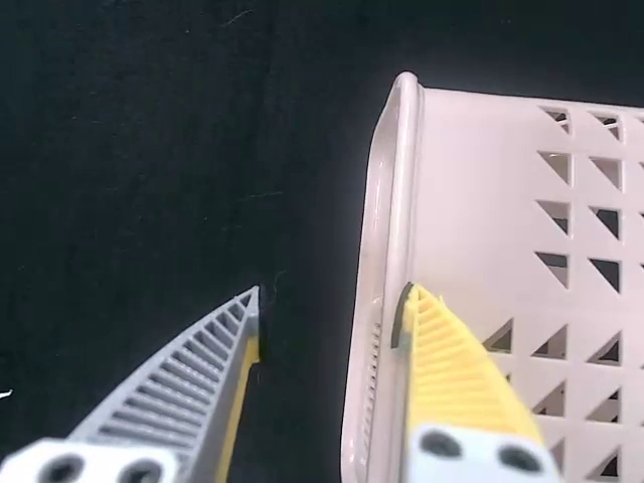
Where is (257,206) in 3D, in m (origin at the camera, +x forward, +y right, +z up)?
(0.200, -0.023, 0.013)

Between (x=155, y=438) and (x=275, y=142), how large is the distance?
0.477 ft

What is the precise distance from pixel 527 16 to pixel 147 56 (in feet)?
0.568

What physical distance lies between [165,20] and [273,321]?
5.61 inches

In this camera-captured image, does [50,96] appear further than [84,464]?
Yes

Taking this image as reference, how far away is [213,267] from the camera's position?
19.6 cm

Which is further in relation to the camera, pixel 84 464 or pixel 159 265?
pixel 159 265

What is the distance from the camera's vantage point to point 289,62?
0.205m

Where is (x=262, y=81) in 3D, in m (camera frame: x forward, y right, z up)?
(0.204, -0.021, 0.069)

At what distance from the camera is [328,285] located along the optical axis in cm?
19.5

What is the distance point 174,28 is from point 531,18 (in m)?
0.162

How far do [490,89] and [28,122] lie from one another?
0.675 ft

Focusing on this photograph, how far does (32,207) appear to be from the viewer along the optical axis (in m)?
0.198

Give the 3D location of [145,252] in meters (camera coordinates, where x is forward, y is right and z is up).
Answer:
(0.196, -0.070, -0.007)

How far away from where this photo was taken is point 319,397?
0.187m

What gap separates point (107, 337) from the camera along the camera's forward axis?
19.1 centimetres

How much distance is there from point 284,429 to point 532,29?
0.206 meters

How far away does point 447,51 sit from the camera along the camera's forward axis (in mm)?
206

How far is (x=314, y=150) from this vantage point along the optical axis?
0.203 m

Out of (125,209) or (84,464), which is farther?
(125,209)

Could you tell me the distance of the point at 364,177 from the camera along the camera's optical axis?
0.201 metres
